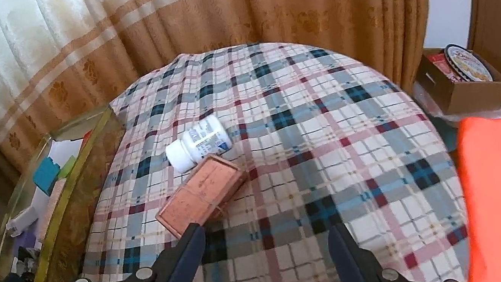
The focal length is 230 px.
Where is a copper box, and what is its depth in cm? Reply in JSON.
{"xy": [202, 195], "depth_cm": 17.3}
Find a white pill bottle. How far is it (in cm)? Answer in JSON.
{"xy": [198, 147], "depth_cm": 19.2}
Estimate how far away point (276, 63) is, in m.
0.29
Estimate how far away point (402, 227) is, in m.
0.12
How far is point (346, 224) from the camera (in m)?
0.14
